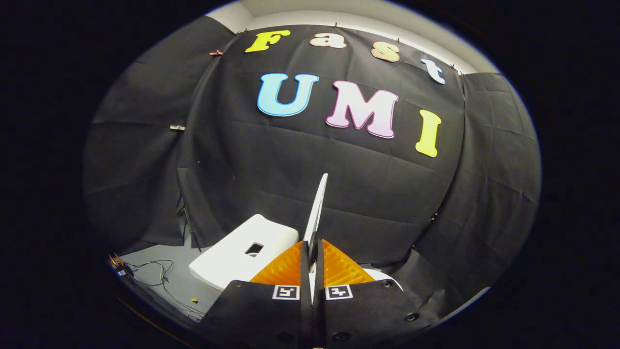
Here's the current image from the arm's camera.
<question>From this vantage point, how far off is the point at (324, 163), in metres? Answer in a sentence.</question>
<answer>The camera sees the point at (324, 163) at a depth of 0.837 metres.</answer>
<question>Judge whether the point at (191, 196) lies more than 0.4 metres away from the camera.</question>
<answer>Yes.</answer>
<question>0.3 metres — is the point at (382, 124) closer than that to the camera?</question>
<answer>No.</answer>
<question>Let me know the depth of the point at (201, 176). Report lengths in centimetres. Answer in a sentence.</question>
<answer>The point at (201, 176) sits 91.1 centimetres from the camera.</answer>
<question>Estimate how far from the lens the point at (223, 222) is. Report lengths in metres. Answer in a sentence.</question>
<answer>The point at (223, 222) appears at a camera distance of 1.043 metres.</answer>
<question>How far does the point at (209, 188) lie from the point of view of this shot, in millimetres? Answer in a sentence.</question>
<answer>The point at (209, 188) sits 955 millimetres from the camera.</answer>
